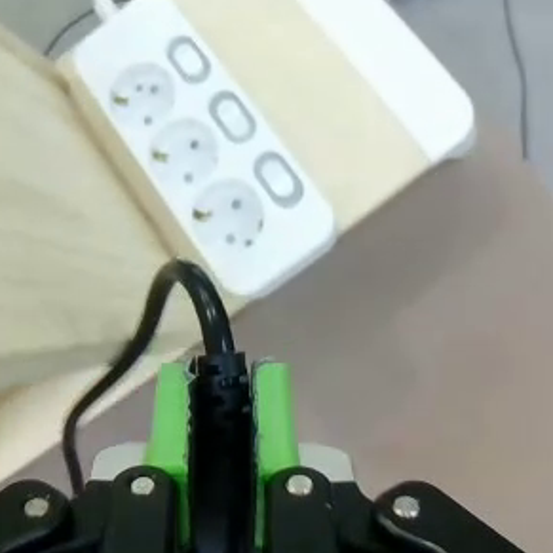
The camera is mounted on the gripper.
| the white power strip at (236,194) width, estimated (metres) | 0.07 |
